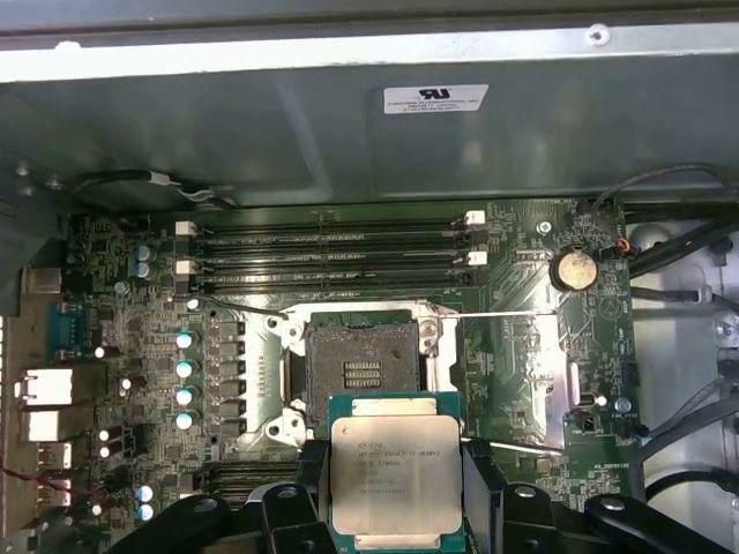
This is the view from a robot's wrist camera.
the cpu near (396,479) vs the surface at (226,169) farther:
The surface at (226,169).
the surface at (29,60) depth from viewpoint:
100 millimeters.
further back: the surface at (501,457) or the surface at (603,60):
The surface at (501,457).
depth to the surface at (233,326):
238 millimeters.
depth reading for the surface at (91,330):
245 millimeters.
distance the surface at (121,459) to the cpu near (396,479):
163 millimeters.
depth reading for the surface at (121,459):
237 millimeters.
